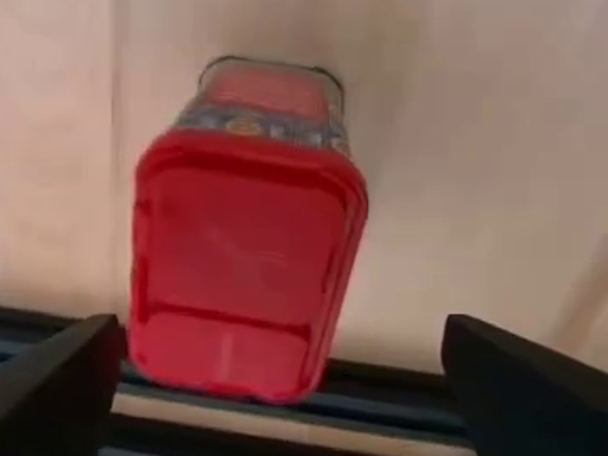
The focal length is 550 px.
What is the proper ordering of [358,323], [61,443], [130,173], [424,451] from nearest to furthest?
1. [61,443]
2. [130,173]
3. [358,323]
4. [424,451]

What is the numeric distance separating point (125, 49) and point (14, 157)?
0.060 meters

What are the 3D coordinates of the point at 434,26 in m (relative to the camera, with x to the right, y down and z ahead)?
(0.038, -0.060, 0.170)

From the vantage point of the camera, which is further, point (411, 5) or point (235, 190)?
point (411, 5)

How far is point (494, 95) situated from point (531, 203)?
4.2 cm

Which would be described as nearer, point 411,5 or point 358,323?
point 411,5

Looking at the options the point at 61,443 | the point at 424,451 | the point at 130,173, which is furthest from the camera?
the point at 424,451

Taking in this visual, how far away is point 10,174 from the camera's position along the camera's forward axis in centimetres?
19.1

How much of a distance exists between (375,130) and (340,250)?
3.23 inches

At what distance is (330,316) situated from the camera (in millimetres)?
122

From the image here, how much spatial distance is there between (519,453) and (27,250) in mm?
188

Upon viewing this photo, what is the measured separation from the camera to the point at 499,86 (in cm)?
17.9

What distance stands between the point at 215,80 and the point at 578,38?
10.8cm

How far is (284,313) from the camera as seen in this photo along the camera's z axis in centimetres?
11.9

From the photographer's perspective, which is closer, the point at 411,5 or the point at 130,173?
the point at 411,5

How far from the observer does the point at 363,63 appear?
175 millimetres

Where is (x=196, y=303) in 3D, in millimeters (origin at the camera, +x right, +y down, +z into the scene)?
(-24, 17, 118)

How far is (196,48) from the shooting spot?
17.2 cm

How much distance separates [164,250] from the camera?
0.369 feet

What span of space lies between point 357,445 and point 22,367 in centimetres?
19.9

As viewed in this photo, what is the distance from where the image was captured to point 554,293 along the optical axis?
0.709 feet

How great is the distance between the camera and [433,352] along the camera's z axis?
0.230m

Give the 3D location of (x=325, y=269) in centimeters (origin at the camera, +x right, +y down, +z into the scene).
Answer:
(0.4, 0.9, 11.5)
